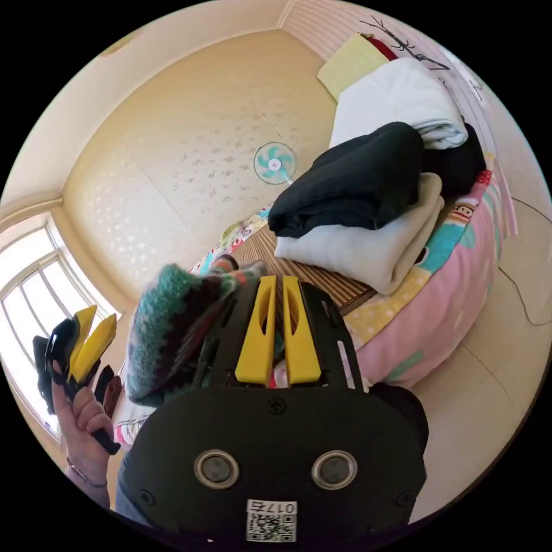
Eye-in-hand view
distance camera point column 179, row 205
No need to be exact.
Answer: Approx. 1.4 m.
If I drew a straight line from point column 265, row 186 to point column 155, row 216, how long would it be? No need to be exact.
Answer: Approx. 1.2 m.
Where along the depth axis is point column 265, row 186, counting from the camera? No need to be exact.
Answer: Approx. 1.5 m.
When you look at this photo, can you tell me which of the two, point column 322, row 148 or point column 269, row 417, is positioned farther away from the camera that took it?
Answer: Point column 322, row 148.
